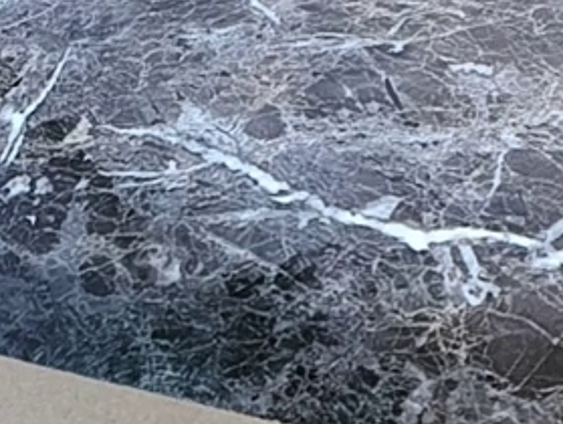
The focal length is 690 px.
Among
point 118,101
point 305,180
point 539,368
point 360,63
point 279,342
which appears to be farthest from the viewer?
point 118,101

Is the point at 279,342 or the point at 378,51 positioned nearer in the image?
the point at 279,342

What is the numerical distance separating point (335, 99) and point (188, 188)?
0.065 metres

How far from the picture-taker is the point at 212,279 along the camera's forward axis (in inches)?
9.06

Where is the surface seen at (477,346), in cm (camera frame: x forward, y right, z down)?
(19.5, 5.8, 3.7)

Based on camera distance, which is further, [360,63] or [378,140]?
[360,63]

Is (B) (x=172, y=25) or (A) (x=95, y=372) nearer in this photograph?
(A) (x=95, y=372)

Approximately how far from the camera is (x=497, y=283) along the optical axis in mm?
204

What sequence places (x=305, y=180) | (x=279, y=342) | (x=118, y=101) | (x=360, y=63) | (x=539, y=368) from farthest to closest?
(x=118, y=101)
(x=360, y=63)
(x=305, y=180)
(x=279, y=342)
(x=539, y=368)

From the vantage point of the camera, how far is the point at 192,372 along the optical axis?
0.701 ft

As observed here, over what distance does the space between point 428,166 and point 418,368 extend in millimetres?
71

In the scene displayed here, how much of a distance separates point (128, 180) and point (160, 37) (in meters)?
0.080

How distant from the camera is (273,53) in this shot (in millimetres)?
281

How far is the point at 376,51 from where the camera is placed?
266 mm

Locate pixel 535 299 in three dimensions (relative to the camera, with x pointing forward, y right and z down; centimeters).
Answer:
(19.8, 7.7, 2.3)

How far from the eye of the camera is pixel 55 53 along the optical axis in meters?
0.326

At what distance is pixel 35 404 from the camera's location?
4.75 inches

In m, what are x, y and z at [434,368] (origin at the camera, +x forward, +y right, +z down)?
(0.195, 0.045, 0.043)

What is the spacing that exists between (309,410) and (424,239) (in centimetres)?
6.5

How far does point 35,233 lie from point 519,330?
0.605ft

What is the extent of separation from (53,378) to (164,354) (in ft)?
0.319

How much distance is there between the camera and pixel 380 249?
220 millimetres

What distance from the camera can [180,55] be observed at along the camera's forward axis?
0.296 meters
